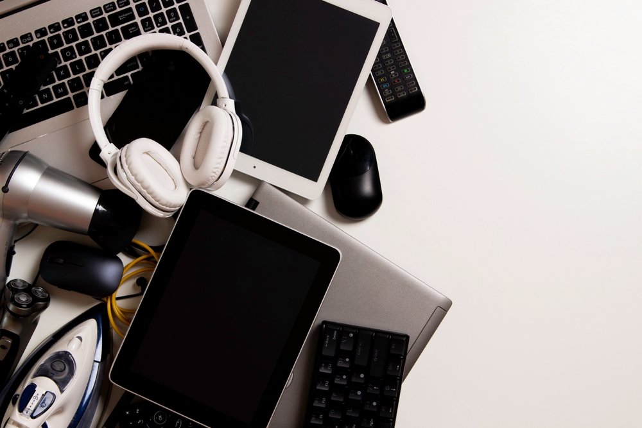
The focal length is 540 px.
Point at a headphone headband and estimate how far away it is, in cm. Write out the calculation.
Position in the image: (138, 49)
Opposite edges: (89, 93), (202, 51)
Size in the image = sqrt((202 - 89)**2 + (93 - 51)**2) = 121 px
Real size ~ 13.2 cm
Distance = focal length * real size / size in the image = 540 * 13.2 / 121 = 58.9 cm
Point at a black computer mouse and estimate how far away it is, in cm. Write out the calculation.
Position in the image: (355, 179)
Opposite edges: (354, 134), (357, 219)
Size in the image = sqrt((357 - 354)**2 + (219 - 134)**2) = 85 px
Real size ~ 10.6 cm
Distance = focal length * real size / size in the image = 540 * 10.6 / 85 = 67.3 cm
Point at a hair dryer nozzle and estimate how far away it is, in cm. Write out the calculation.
Position in the image: (114, 221)
Opposite edges: (108, 251), (120, 191)
Size in the image = sqrt((120 - 108)**2 + (251 - 191)**2) = 61 px
Real size ~ 7.3 cm
Distance = focal length * real size / size in the image = 540 * 7.3 / 61 = 64.6 cm
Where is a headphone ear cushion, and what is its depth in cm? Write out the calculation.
Position in the image: (205, 147)
Opposite edges: (196, 186), (217, 107)
Size in the image = sqrt((217 - 196)**2 + (186 - 107)**2) = 82 px
Real size ~ 9.1 cm
Distance = focal length * real size / size in the image = 540 * 9.1 / 82 = 59.9 cm
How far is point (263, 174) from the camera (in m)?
0.673
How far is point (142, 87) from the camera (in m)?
0.655
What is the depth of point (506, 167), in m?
0.712
